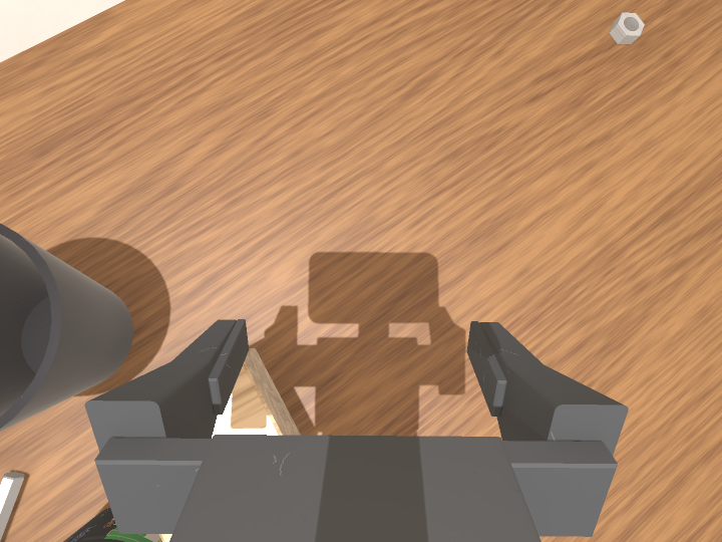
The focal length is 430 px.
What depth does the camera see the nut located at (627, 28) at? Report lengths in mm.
It's 281 mm away.
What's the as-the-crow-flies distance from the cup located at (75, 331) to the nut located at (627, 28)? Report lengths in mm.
It comes to 351 mm.
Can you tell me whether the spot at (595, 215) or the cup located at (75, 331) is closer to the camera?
The cup located at (75, 331) is in front.
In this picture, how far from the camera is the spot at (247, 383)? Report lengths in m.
I'd estimate 0.168 m.
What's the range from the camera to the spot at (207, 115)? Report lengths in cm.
About 24.1 cm.
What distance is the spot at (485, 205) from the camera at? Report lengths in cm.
25.0 cm or so.
